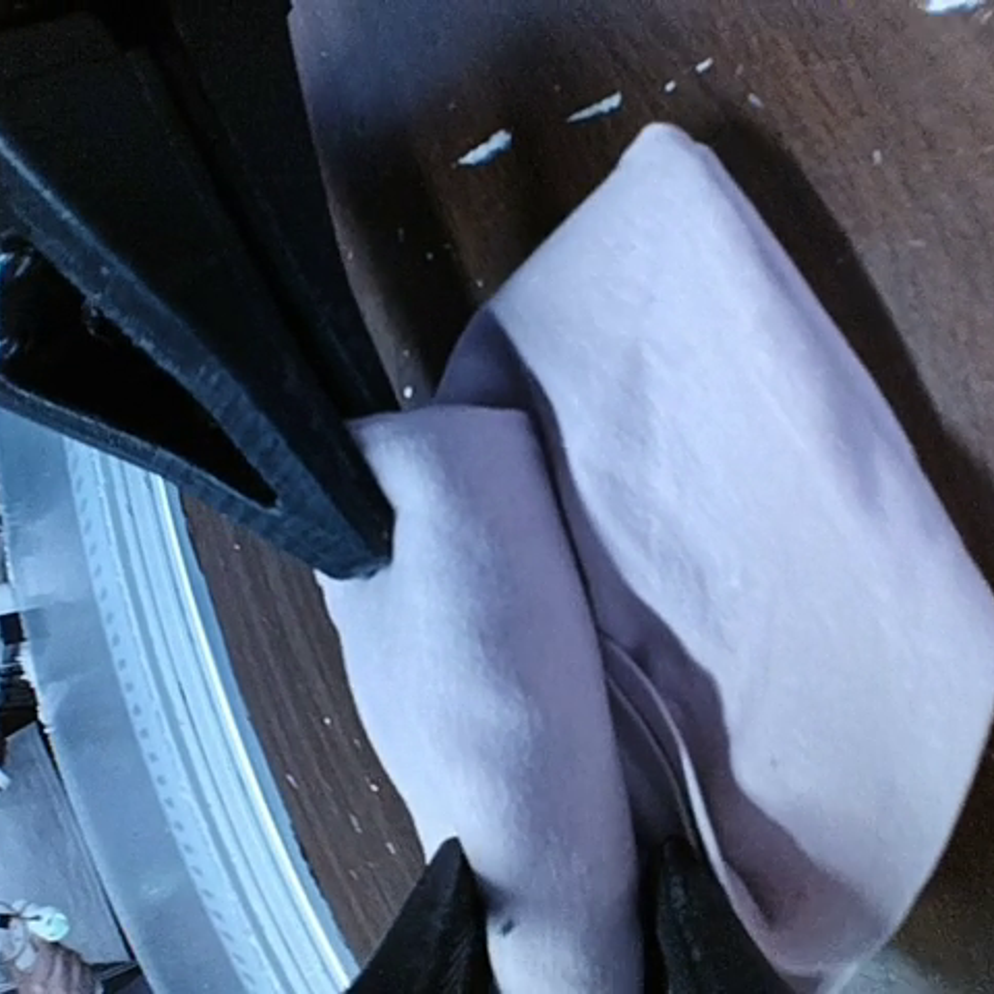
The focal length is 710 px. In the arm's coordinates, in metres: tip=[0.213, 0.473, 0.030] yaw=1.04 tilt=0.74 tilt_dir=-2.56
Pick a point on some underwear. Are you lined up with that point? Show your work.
Underwear: at (773, 518)
Where the gripper would land, going straight down: (630, 822)
Offset right in the picture ≈ 0.025 m
Offset up in the picture ≈ 0.053 m
Picture right, in the arm's axes = (cos(yaw), sin(yaw)) = (cos(1.04), sin(1.04)) = (0.506, 0.862)
Picture up, in the arm's axes = (-sin(yaw), cos(yaw)) = (-0.862, 0.506)
Move = offset right * picture right + offset up * picture up = 0.025 * (0.506, 0.862) + 0.053 * (-0.862, 0.506) = (-0.033, 0.048) m
New position = tip + move = (0.213, 0.473) + (-0.033, 0.048) = (0.180, 0.521) m
Length of the move = sqrt((-0.033)^2 + 0.048^2) = 0.058 m
Lined up (within 0.02 m)? 0.058 >= 0.02, so no
